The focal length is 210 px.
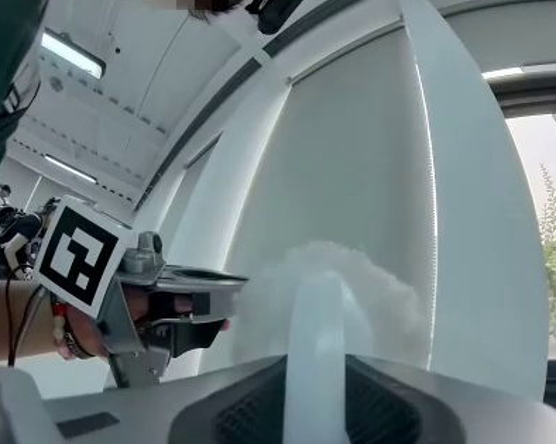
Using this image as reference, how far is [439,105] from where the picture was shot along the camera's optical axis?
20.9cm

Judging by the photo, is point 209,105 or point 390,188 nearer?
point 390,188

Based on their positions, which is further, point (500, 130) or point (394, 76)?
point (394, 76)

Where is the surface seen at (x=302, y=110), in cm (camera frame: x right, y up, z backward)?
(10.1, 53.2, -96.5)

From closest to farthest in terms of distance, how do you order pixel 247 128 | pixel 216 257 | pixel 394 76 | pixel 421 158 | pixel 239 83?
1. pixel 421 158
2. pixel 394 76
3. pixel 216 257
4. pixel 247 128
5. pixel 239 83

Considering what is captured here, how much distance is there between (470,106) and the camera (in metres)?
0.173

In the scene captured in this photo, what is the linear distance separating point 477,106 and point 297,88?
1227 millimetres

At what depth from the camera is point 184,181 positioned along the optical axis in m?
2.290

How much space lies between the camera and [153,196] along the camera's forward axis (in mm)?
3266

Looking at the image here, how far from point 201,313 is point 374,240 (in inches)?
13.72

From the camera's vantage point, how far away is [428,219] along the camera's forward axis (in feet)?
1.089

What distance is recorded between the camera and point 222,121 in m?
1.747

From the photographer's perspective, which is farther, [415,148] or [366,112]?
[366,112]

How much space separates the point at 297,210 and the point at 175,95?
2081 millimetres

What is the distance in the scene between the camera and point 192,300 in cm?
17.4

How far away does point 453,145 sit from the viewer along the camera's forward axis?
0.172m

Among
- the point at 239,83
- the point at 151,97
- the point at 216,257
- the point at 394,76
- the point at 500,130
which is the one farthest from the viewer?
the point at 151,97

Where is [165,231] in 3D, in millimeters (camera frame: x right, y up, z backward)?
(-1042, -76, -1938)

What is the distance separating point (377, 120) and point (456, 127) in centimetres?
43.4

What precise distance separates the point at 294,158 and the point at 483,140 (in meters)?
0.685

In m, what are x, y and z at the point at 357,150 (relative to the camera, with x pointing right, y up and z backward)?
(0.216, 0.207, -0.559)

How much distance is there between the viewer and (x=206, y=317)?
0.176m

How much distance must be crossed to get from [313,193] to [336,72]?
0.753 metres
